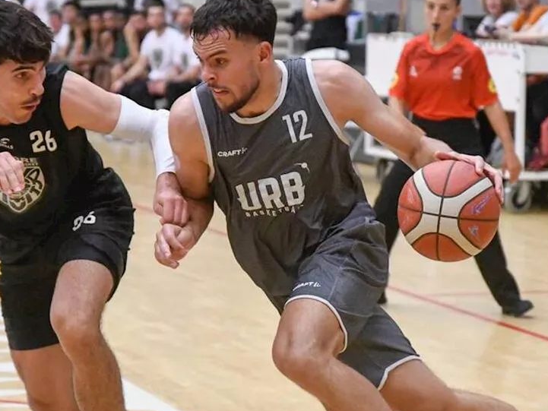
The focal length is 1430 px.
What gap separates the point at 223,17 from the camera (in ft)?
13.2

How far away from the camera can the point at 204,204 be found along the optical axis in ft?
14.2

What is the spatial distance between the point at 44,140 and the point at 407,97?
3863 mm

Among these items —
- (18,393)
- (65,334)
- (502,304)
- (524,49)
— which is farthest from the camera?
(524,49)

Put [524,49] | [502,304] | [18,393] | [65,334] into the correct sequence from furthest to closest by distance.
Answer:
[524,49], [502,304], [18,393], [65,334]

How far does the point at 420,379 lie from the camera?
4.07m

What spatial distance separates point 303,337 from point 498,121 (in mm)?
4075

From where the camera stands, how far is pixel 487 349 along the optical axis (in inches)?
274

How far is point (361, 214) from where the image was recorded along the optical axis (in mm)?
4268

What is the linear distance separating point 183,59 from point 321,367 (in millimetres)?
13864

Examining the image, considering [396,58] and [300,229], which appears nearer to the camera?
[300,229]

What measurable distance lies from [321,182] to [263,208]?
19cm

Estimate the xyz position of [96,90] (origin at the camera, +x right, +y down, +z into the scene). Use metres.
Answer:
(-0.56, -0.36, 4.54)

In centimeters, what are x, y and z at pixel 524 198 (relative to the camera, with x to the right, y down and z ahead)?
(209, -6, 1196)

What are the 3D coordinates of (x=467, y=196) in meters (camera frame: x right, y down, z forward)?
(0.59, -0.03, 4.36)

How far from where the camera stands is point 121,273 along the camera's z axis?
4.53m

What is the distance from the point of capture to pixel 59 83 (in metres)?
4.50

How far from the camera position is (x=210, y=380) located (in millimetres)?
6300

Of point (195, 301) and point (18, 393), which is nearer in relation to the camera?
point (18, 393)

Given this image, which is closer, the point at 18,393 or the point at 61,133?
the point at 61,133

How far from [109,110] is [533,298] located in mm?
4321

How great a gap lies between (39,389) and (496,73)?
7.95 m

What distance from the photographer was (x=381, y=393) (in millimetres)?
4082
